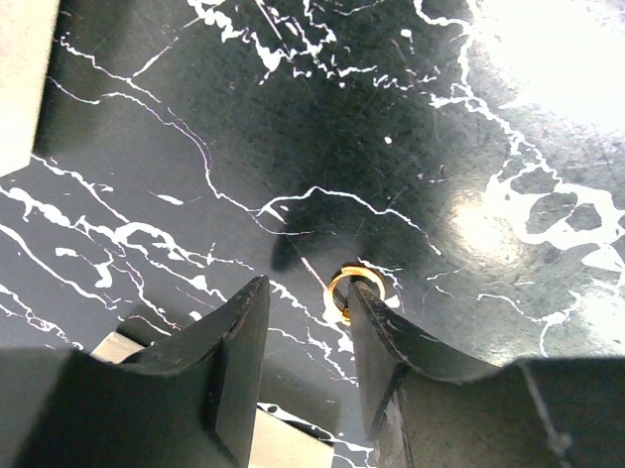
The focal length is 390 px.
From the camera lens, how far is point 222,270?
0.163 metres

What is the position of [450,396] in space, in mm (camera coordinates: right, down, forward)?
(17, 20, 47)

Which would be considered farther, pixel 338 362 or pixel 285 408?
pixel 285 408

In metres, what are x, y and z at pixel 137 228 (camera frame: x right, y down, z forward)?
(-0.073, -0.002, 0.162)

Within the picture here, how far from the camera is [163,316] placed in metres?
0.185

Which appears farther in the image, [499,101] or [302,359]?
[302,359]

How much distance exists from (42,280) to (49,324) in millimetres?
33

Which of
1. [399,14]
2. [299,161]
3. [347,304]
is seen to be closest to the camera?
[399,14]

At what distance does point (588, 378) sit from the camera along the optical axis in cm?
3.3

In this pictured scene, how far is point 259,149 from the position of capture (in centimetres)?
13.3

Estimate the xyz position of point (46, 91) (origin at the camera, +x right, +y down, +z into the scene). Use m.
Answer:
(-0.097, -0.052, 0.140)

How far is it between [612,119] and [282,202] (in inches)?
4.01

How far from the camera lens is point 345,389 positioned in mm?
181

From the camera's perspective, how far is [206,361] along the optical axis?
6.9 centimetres

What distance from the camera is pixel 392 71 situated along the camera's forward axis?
112 mm

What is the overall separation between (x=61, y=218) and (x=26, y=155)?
0.104ft

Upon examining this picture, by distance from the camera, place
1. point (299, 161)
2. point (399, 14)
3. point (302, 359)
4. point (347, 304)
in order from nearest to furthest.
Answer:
point (399, 14) < point (299, 161) < point (347, 304) < point (302, 359)

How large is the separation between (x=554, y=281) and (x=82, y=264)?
7.75 inches

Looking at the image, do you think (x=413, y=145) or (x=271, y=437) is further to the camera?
(x=271, y=437)

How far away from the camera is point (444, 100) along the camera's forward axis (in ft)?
0.368

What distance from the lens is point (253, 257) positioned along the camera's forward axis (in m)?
0.155

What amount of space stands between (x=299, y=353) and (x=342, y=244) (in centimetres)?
6.3

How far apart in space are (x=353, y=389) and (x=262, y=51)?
14.7cm
